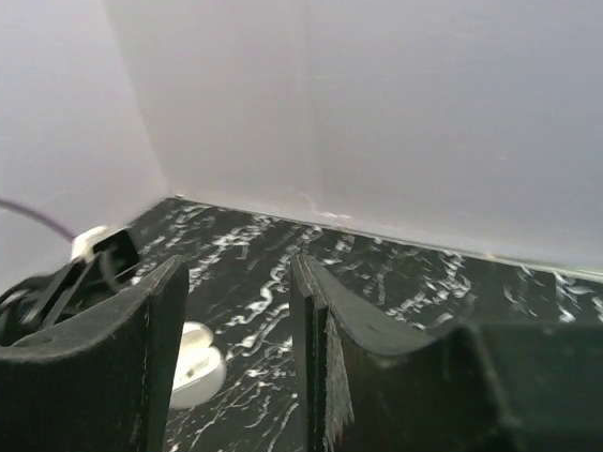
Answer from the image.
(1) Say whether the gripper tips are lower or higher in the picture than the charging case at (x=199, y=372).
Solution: higher
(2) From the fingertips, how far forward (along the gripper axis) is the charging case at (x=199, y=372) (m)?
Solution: 0.013 m
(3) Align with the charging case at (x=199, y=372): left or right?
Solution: left
